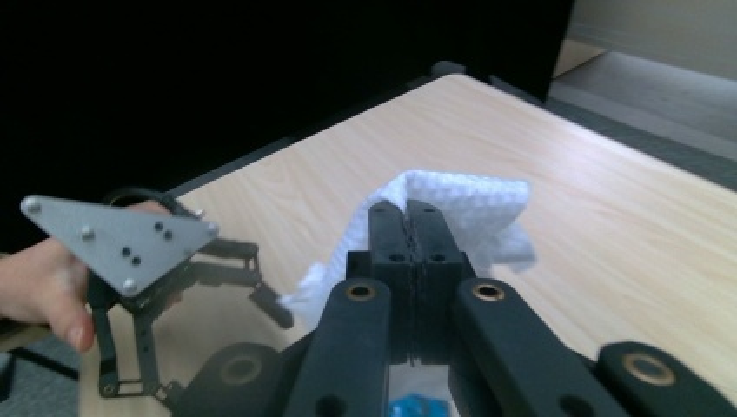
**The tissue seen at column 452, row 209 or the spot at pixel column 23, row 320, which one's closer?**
The tissue seen at column 452, row 209

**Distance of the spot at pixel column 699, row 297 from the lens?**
Approx. 295 millimeters

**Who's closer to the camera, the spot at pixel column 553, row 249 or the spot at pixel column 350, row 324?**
The spot at pixel column 350, row 324

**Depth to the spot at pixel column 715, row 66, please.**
Approx. 1242 millimeters

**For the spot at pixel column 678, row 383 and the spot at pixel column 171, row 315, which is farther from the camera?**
The spot at pixel column 171, row 315

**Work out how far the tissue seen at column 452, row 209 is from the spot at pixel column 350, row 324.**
Approx. 77 millimeters

